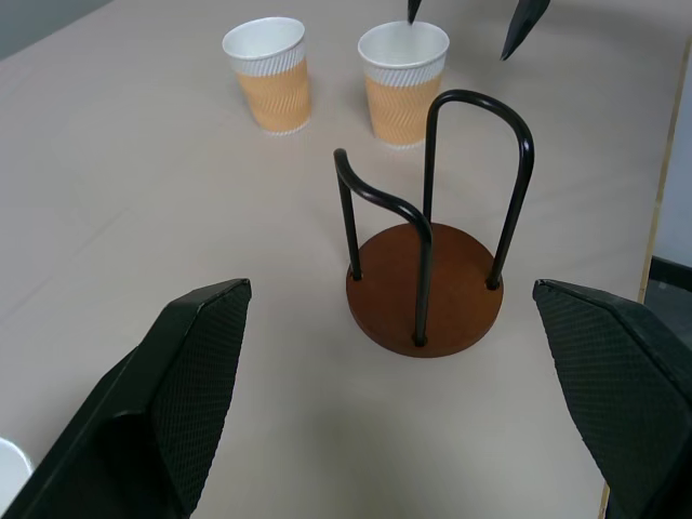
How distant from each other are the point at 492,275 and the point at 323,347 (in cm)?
11.3

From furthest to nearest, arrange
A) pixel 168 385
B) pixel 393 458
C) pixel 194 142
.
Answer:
1. pixel 194 142
2. pixel 393 458
3. pixel 168 385

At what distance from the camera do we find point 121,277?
13.08 inches

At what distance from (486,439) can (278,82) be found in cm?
32.5

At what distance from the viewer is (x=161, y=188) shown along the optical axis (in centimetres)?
39.2

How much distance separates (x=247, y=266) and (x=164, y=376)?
0.264 meters

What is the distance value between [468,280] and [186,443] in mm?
233

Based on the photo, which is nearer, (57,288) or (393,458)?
(393,458)

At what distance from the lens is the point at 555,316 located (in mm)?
95

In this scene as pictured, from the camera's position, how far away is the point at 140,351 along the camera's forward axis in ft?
0.218

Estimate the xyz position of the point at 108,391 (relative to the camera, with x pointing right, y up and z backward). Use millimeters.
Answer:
(-34, -19, -61)

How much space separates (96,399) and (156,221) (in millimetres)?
335

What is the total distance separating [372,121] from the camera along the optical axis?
398mm

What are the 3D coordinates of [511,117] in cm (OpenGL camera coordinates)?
(7.0, 6.1, -18.0)

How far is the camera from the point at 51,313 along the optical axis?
1.049 feet

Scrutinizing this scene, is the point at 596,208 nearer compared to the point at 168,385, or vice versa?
the point at 168,385

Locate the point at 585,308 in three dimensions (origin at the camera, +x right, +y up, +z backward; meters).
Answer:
(0.046, -0.009, -0.082)

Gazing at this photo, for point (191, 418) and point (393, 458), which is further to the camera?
point (393, 458)

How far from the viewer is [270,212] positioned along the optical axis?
355 millimetres

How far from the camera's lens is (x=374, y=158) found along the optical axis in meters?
0.384

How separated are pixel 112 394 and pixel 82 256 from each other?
34.5cm

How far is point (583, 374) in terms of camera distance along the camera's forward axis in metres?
0.083

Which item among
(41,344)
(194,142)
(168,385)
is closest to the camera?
(168,385)
